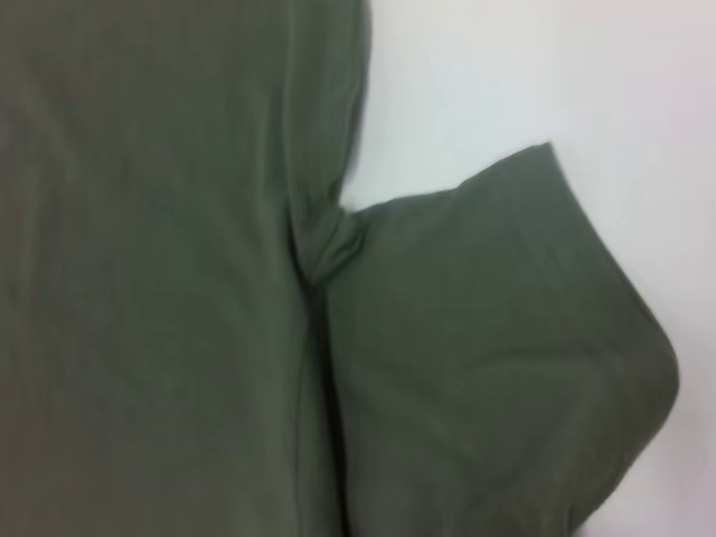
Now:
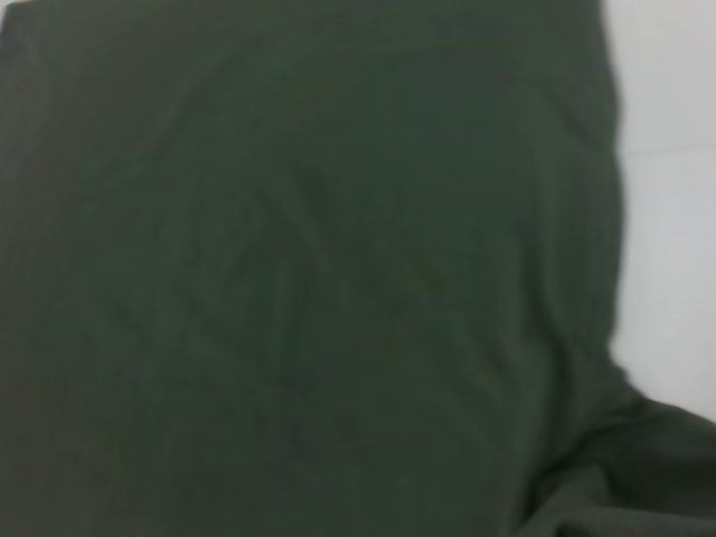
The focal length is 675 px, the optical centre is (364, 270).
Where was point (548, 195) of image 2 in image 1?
[306, 45]
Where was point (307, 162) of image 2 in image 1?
[56, 61]
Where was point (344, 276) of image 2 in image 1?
[104, 178]
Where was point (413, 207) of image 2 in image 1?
[171, 87]
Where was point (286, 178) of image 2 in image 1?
[36, 83]
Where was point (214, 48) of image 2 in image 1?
out of view
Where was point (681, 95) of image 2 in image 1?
out of view
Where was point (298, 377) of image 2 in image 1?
[64, 296]
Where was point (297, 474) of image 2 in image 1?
[70, 400]
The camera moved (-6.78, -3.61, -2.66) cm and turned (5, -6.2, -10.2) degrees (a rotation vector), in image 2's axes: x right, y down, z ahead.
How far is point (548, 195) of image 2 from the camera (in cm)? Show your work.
In image 1: (306, 45)
Lens distortion: small
Corrected for the turn = (306, 45) rotated by (-5, 6.2, 10.2) degrees = (414, 109)
Parallax in x = 414 − 548 = -134 px
Pixels from centre = 414 − 364 = 50 px
Depth = (focal length × move right − pixels from centre × move ahead) / parallax = (675 × (-6.78) − 50 × (-2.66)) / (-134) = (-4576.5 − (-133)) / (-134) = -4443.5 / (-134) = 33.2 cm
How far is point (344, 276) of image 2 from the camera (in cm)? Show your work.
In image 1: (104, 178)
Lens distortion: small
Corrected for the turn = (104, 178) rotated by (-5, 6.2, 10.2) degrees = (201, 203)
Parallax in x = 201 − 344 = -143 px
Pixels from centre = 201 − 364 = -163 px
Depth = (focal length × move right − pixels from centre × move ahead) / parallax = (675 × (-6.78) − (-163) × (-2.66)) / (-143) = (-4576.5 − 433.58) / (-143) = -5010.08 / (-143) = 35.0 cm
